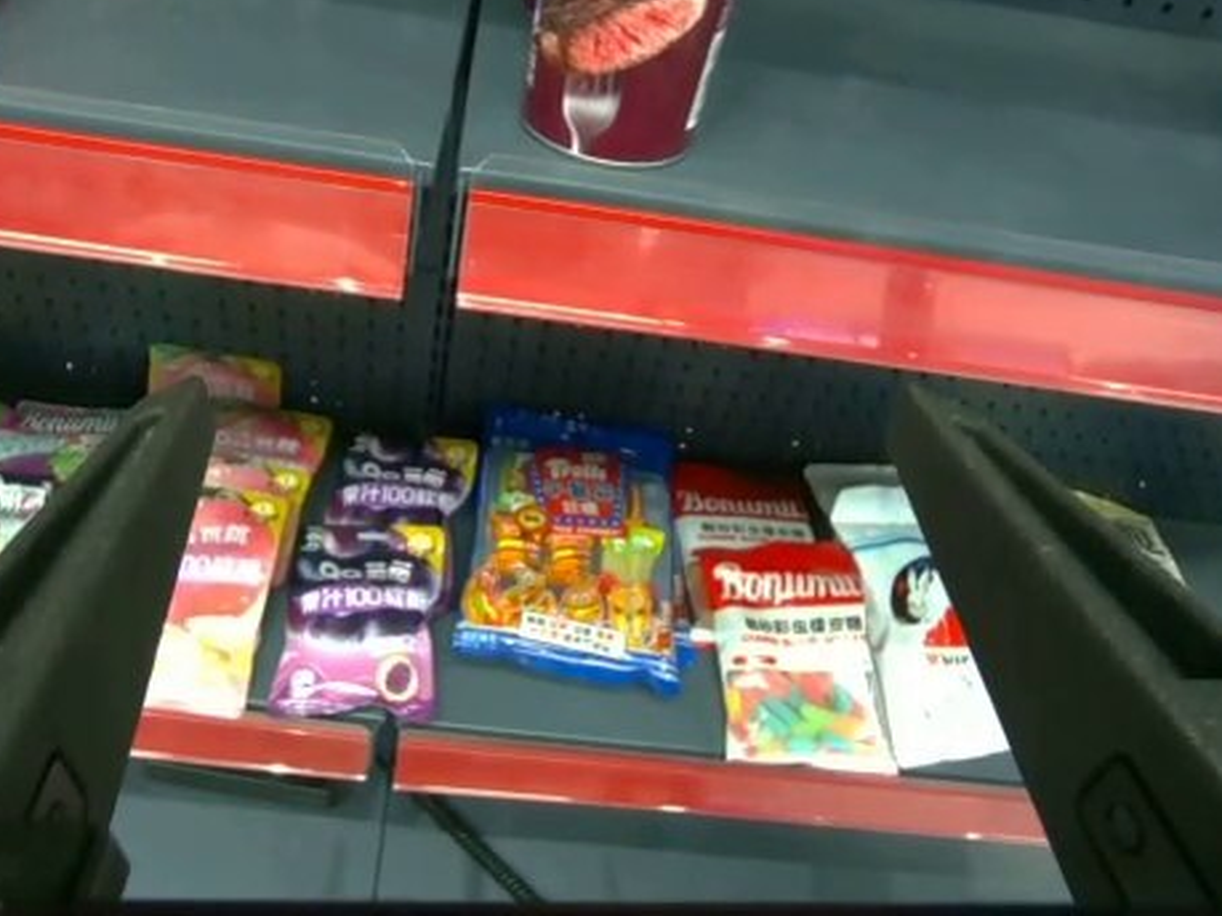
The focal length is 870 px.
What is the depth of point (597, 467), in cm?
72.4
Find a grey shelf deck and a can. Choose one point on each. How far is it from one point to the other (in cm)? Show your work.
Grey shelf deck: at (981, 131), depth ≈ 37.8 cm
Can: at (632, 14), depth ≈ 27.4 cm
Difference in the image plane ≈ 17.0 cm
Depth difference = 37.8 - 27.4 = 10.4 cm
Distance = √(difference in the image plane² + depth difference²) = √(17.0² + 10.4²) = 19.9 cm
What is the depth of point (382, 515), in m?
0.691
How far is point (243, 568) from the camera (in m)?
0.625
